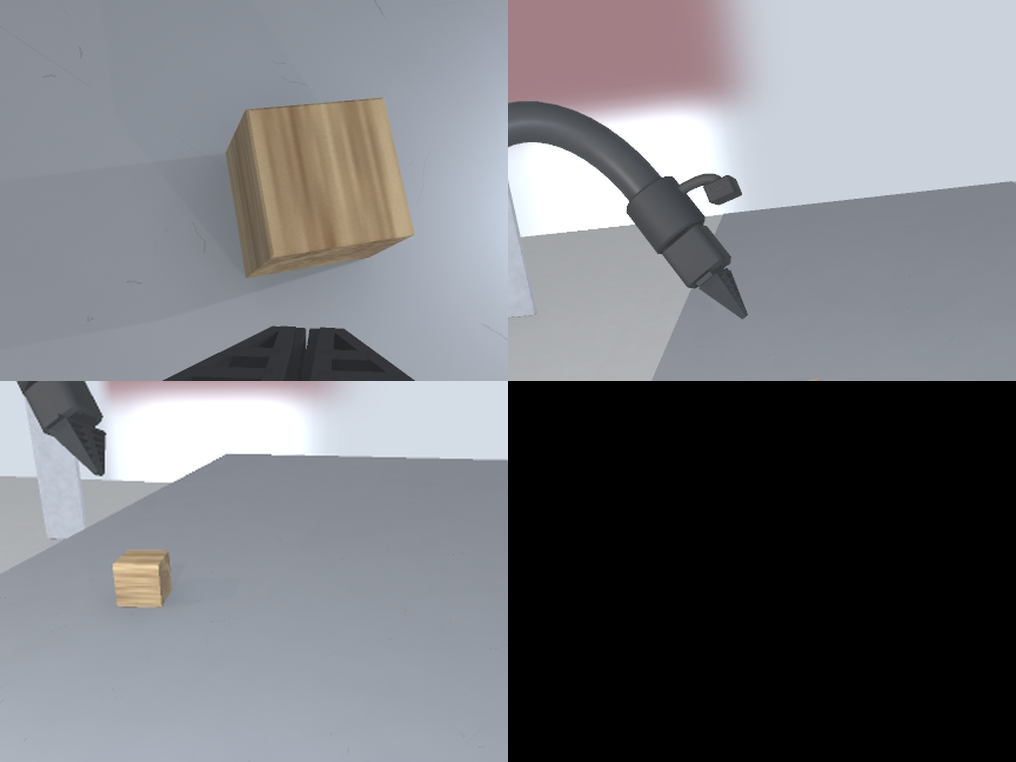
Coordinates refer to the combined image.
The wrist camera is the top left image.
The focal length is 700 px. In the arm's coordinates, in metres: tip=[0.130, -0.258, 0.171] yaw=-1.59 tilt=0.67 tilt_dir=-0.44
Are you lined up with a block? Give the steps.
Block: pixel (316, 185)
Where the gripper would land, going straight down: (217, 360)
Gap right in the picture ≈ 0.023 m
Gap up in the picture ≈ 0.057 m
Picture right, in the arm's axes = (cos(yaw), sin(yaw)) = (cos(-1.59), sin(-1.59)) = (-0.019, -1.000)
Picture up, in the arm's axes = (-sin(yaw), cos(yaw)) = (1.000, -0.019)
Move = gap right × picture right + gap up × picture up = 0.023 × (-0.019, -1.000) + 0.057 × (1.000, -0.019) = (0.057, -0.024) m
Target = tip + move = (0.130, -0.258) + (0.057, -0.024) = (0.187, -0.282) m
Distance to move = √(0.057² + (-0.024)²) = 0.062 m
Lined up (within 0.02 m)? 0.062 ≥ 0.02, so no
